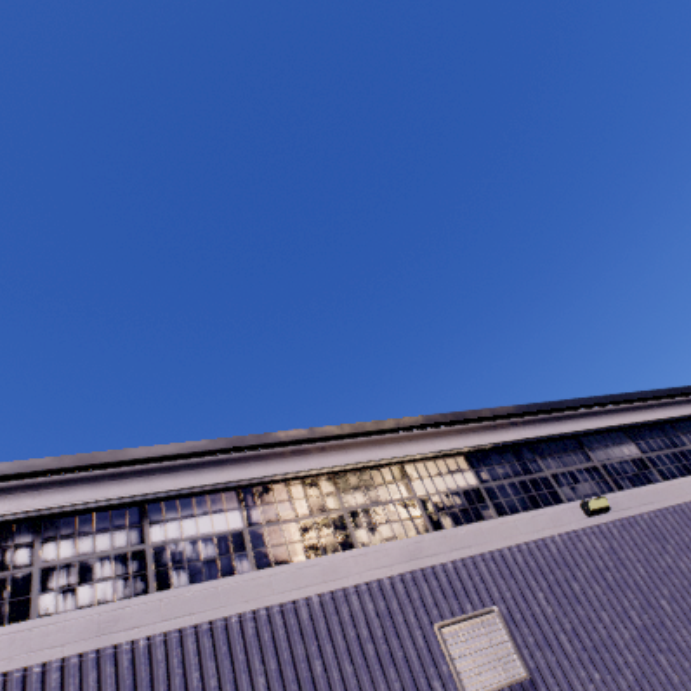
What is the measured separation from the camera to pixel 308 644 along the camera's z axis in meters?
6.53

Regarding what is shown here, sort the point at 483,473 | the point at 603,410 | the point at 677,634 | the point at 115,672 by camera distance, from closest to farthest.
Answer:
the point at 115,672 → the point at 677,634 → the point at 483,473 → the point at 603,410

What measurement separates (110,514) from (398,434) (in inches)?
176

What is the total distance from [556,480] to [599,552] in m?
1.58

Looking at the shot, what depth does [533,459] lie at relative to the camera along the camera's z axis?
9772mm

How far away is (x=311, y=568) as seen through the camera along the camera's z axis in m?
7.33

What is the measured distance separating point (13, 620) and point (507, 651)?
5.88m

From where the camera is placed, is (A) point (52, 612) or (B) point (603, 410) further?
(B) point (603, 410)

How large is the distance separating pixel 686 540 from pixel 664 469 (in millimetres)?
1812

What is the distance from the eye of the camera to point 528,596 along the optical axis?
740 centimetres

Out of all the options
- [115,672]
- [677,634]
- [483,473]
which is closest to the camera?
[115,672]

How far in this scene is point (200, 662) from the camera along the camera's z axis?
625 centimetres

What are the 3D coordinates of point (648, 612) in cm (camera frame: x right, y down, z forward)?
(456, 405, 744)

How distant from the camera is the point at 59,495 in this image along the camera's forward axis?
7.70 metres

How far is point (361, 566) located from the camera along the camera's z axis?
24.4 feet

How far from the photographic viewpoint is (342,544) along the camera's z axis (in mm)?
7838

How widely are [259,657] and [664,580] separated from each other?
6.26 metres

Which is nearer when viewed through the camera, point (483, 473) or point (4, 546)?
point (4, 546)

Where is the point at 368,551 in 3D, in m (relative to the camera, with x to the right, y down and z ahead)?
(0.36, 2.97, 7.64)

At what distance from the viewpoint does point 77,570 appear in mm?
7084

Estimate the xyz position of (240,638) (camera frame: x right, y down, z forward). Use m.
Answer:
(-1.22, 3.52, 6.51)

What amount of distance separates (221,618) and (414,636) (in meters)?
2.40

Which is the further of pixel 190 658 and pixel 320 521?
pixel 320 521
